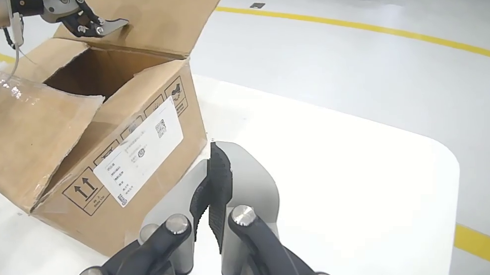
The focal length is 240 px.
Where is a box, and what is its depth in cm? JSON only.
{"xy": [35, 140], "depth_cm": 22.0}
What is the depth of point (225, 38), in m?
1.847
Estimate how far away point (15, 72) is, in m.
0.344
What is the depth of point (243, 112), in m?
0.448
